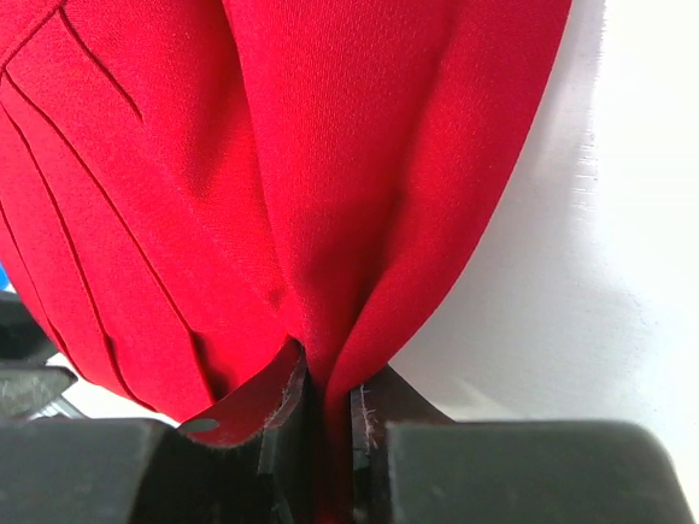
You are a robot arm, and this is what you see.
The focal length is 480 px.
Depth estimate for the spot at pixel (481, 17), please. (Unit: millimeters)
98 millimeters
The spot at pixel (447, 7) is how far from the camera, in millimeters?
99 millimeters
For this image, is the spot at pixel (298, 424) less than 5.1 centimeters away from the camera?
No
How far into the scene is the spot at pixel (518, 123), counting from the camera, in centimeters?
10.3 centimeters
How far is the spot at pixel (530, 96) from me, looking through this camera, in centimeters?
10.0 centimeters
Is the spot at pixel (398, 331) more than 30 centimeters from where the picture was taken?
No
